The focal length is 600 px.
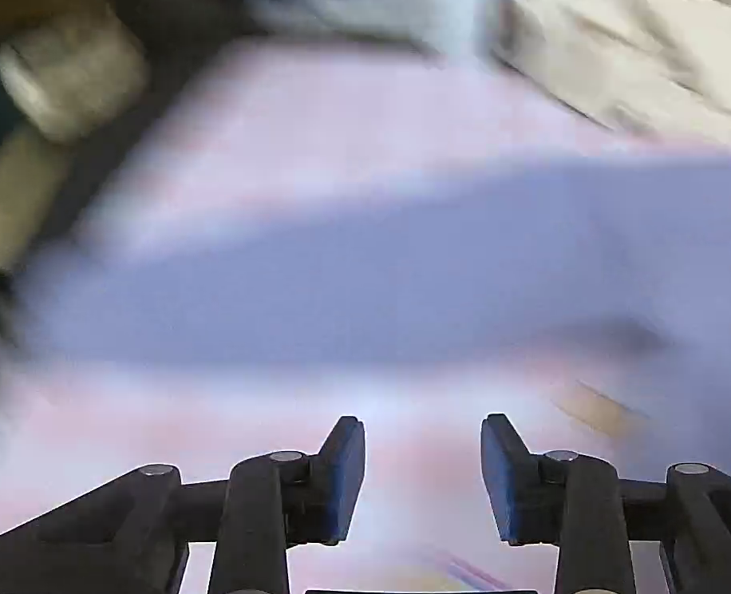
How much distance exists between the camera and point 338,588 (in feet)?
0.589

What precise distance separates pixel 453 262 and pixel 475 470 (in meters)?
0.111

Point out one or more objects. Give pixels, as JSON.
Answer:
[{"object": "bench", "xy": [278, 437]}]

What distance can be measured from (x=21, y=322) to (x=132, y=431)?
0.094m

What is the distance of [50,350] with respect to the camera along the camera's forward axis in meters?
0.246

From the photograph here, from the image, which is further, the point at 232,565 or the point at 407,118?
the point at 407,118

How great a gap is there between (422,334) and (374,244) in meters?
0.062

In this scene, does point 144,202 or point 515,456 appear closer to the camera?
point 515,456

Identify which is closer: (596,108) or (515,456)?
(515,456)

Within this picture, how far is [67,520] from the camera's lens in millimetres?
76

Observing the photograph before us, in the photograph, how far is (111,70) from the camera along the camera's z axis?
0.362 metres

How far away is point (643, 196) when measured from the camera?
332 millimetres

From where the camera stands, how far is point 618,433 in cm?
21.8

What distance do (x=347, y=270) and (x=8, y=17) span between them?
301mm

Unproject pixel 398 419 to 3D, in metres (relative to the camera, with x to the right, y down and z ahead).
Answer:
(0.012, 0.047, 0.226)

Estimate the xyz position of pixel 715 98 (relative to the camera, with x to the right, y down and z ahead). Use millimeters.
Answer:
(277, -159, 398)

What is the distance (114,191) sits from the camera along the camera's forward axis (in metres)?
0.329

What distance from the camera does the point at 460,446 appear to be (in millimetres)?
218
